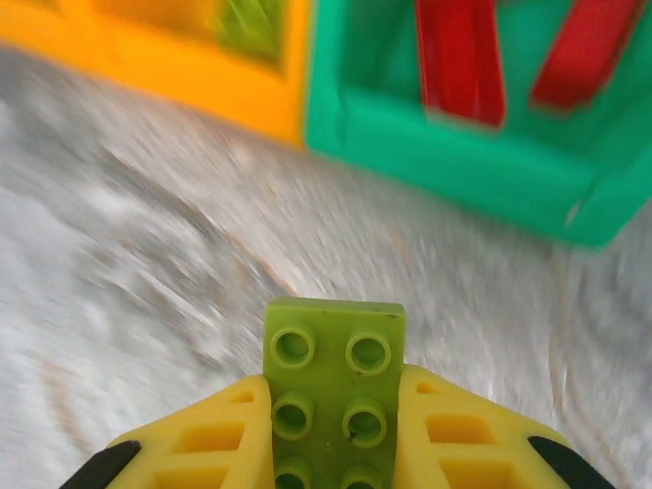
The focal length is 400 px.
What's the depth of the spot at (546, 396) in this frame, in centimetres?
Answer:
16.1 cm
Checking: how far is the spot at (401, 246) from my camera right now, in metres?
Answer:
0.184 m
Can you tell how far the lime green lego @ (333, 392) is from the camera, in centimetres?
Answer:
8.6 cm
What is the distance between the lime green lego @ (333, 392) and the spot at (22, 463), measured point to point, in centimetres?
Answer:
21.6 cm
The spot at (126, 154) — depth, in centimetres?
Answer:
22.4 cm
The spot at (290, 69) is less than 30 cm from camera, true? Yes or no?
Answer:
Yes
